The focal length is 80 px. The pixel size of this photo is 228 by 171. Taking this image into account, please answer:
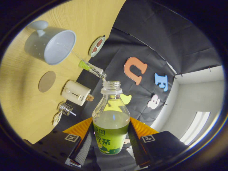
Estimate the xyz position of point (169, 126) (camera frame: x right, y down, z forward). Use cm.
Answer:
(110.6, 90.7, 98.3)

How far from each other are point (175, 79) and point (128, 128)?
1650 millimetres

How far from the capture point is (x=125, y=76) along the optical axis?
2.685ft

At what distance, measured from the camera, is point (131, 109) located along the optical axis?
900mm

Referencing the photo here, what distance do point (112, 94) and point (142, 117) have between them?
3.554 feet

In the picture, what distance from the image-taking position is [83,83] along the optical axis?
688 millimetres

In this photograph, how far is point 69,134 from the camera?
6.1 centimetres

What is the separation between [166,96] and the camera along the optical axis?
1.11 m

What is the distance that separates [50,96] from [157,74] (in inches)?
48.40

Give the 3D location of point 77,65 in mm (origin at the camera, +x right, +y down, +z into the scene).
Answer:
(-266, -171, 494)

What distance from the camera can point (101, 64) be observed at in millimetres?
721

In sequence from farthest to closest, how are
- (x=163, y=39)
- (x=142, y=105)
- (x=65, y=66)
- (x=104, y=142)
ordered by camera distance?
(x=142, y=105)
(x=163, y=39)
(x=65, y=66)
(x=104, y=142)

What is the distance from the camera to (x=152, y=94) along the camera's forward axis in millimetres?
984

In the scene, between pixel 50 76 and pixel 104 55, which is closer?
pixel 50 76

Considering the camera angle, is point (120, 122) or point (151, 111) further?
point (151, 111)

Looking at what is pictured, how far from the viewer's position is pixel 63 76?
0.38 metres

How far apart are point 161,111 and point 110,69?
1229 mm
